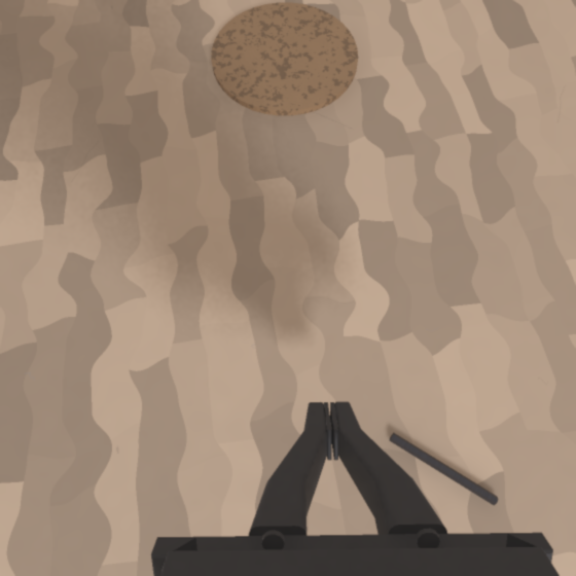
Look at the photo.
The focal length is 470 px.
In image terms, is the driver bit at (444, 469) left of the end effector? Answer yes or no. no
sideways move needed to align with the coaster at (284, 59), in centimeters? 2.0 cm to the left to line up with the coaster at (284, 59).
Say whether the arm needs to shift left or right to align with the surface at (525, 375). Right!
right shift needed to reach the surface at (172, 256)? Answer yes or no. no
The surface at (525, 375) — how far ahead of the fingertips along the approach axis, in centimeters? 4.3 cm or so.
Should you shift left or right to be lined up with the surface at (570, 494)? My answer: right.
